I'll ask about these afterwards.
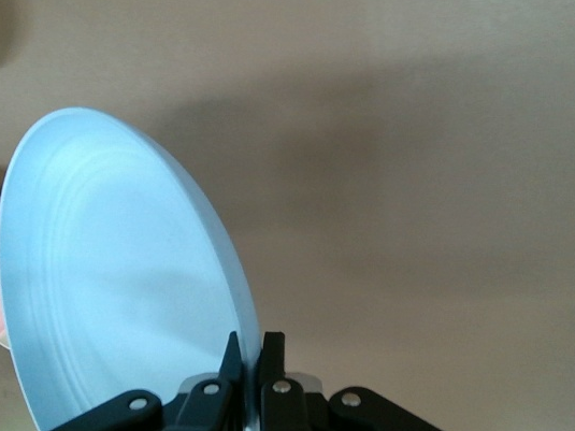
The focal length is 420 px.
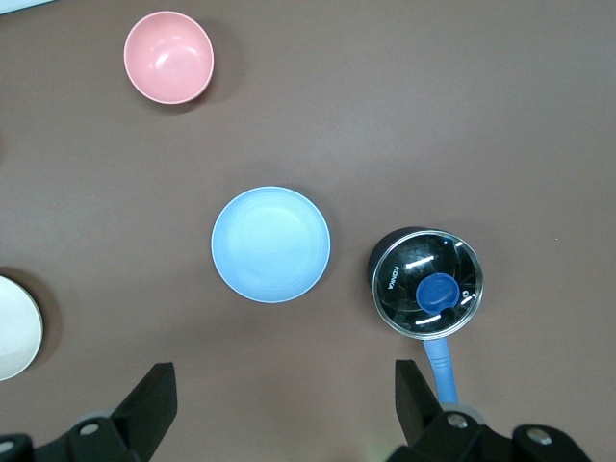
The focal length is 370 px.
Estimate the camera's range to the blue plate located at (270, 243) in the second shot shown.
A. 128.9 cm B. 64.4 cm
B
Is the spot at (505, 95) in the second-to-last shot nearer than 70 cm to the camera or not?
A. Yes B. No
A
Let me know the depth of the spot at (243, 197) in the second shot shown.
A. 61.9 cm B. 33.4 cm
A
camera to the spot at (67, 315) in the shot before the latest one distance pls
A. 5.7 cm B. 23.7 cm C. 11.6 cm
B
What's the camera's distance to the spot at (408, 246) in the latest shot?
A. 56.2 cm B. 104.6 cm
A
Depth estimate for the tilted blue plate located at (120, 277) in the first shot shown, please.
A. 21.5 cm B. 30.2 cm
A
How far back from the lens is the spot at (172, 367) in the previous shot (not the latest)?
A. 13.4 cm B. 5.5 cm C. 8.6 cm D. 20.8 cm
D
